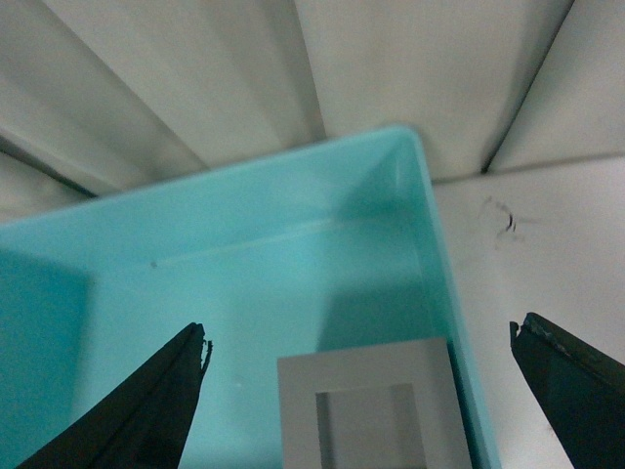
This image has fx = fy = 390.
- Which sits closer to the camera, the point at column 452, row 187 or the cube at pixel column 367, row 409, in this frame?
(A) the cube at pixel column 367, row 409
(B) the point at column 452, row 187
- A
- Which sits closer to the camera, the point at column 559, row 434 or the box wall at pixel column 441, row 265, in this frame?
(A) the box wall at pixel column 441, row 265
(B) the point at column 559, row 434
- B
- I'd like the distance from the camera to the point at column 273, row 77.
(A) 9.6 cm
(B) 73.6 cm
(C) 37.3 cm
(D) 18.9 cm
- D
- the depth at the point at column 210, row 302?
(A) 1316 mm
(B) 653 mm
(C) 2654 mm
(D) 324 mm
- D
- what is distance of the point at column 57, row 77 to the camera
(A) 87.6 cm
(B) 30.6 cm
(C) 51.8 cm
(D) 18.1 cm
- D
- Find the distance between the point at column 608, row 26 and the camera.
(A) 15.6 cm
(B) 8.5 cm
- A
